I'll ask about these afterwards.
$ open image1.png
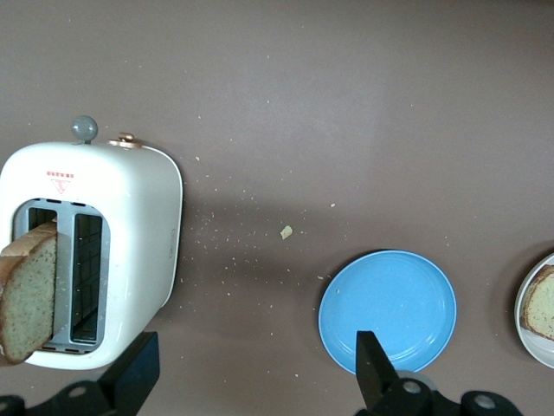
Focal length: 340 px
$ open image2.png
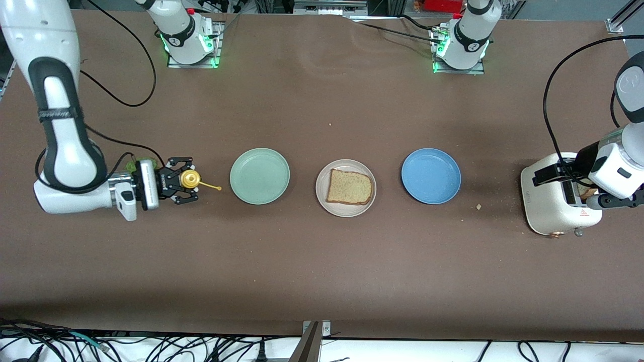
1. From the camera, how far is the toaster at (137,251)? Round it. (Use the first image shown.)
Approximately 32 centimeters
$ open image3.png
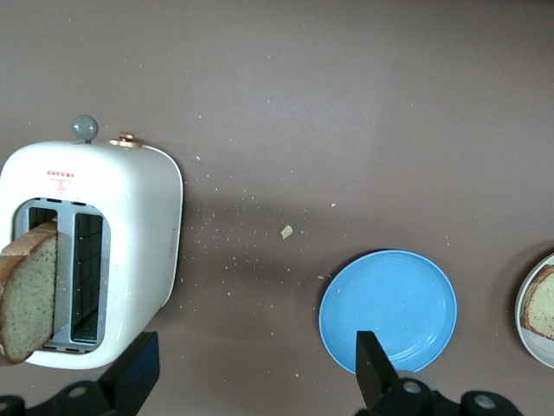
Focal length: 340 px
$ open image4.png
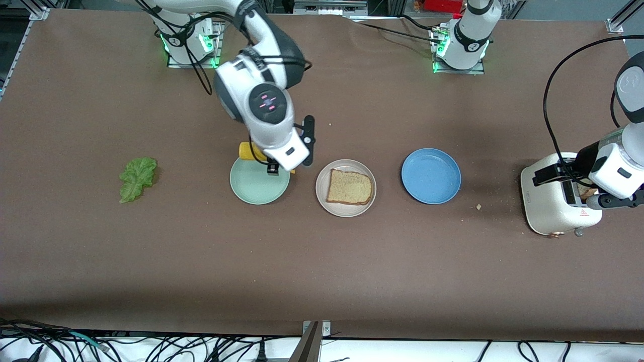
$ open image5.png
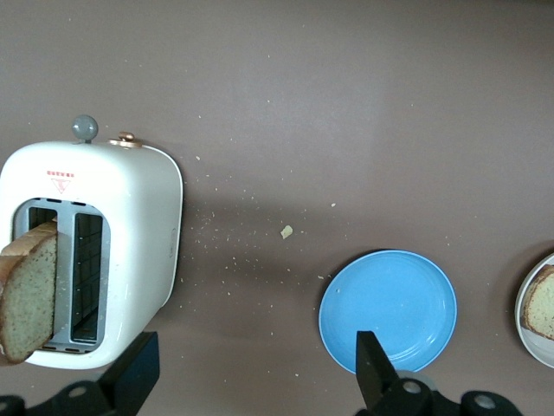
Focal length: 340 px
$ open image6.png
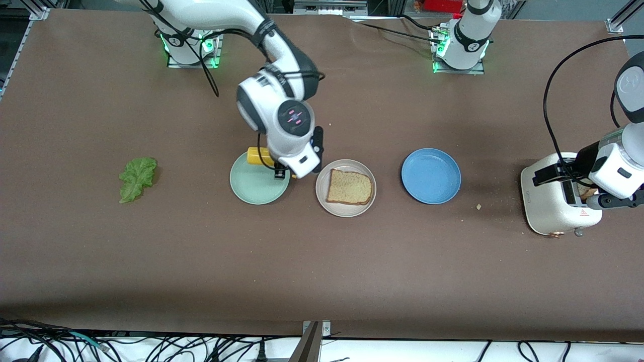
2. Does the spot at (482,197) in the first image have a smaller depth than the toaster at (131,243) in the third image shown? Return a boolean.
False
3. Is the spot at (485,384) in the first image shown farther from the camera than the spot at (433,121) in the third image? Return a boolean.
True
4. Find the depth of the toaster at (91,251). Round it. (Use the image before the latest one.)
Approximately 34 centimeters
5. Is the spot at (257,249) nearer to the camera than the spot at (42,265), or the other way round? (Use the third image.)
The spot at (42,265)
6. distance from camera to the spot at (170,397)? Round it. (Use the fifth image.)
Approximately 52 centimeters
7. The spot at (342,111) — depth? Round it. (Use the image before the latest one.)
Approximately 45 centimeters
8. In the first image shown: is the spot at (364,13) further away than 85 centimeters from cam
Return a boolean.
False
